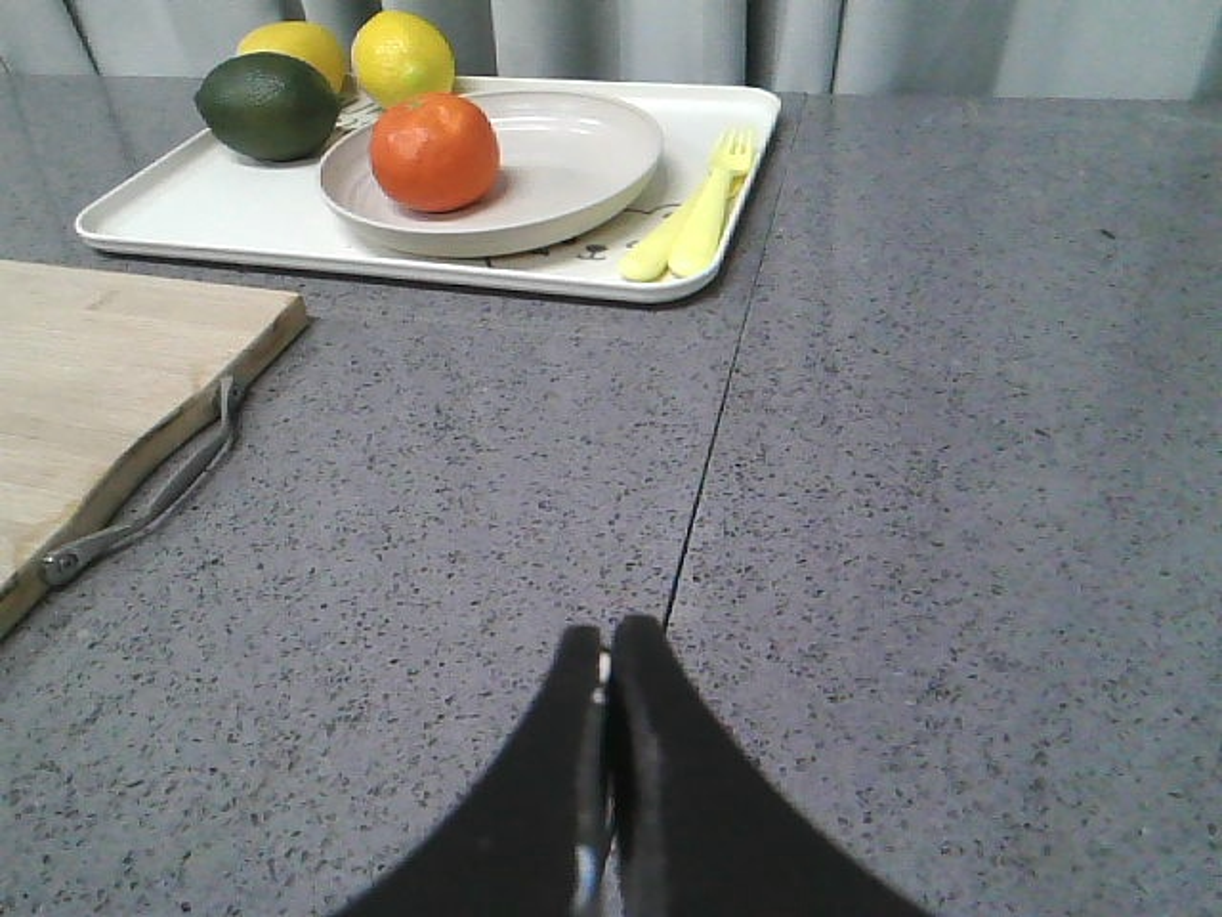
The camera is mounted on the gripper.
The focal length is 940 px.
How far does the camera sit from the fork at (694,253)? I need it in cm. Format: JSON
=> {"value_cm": 47.3}
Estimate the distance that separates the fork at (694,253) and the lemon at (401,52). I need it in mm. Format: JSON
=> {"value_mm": 282}
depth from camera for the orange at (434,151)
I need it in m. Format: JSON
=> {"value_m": 0.502}
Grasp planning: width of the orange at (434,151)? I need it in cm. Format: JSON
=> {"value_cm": 6.8}
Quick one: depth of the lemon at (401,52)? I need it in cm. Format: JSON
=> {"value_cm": 62.2}
